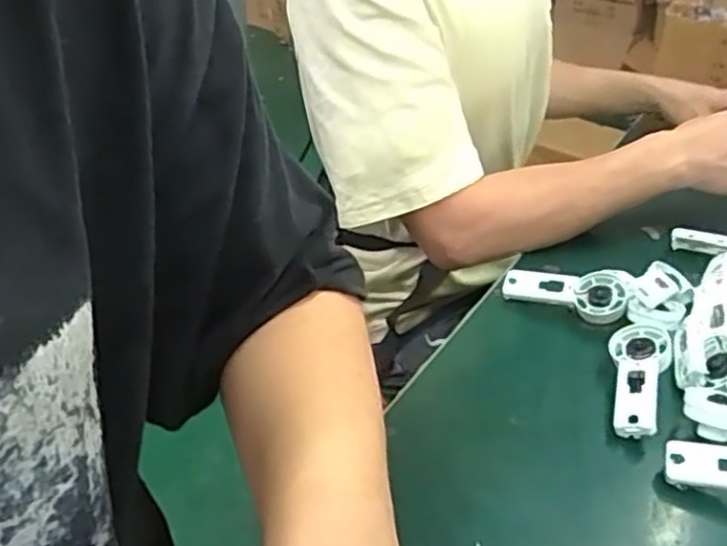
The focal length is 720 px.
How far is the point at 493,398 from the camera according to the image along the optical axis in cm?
47.9

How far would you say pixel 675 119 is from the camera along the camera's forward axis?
930 millimetres

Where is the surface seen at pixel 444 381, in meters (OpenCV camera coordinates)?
(0.056, 0.075, 0.494)

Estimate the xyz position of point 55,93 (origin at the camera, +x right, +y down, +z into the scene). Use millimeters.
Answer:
(-96, -56, 227)

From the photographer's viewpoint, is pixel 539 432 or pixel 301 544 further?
pixel 539 432

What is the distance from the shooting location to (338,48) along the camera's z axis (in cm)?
58.4

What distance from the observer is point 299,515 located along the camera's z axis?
256 millimetres

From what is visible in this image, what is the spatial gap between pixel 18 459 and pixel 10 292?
5.4cm

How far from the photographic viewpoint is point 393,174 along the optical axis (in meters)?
0.612

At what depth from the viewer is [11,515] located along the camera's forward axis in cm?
23.3

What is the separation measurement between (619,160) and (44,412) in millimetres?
584

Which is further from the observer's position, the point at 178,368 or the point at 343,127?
the point at 343,127

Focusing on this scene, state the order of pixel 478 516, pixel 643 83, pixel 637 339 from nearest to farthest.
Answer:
pixel 478 516 → pixel 637 339 → pixel 643 83

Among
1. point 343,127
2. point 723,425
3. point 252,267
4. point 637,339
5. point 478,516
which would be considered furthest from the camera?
point 343,127

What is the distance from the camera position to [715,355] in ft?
1.619

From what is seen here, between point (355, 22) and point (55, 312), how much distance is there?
40.8cm

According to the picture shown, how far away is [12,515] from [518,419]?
12.35 inches

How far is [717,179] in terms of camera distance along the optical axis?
0.685 metres

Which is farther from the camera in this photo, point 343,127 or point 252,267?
point 343,127

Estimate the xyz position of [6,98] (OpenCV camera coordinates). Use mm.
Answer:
(-105, -51, 215)

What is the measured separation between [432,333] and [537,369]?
0.325 m

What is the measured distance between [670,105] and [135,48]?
85.3cm

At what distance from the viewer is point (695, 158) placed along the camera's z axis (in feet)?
2.298
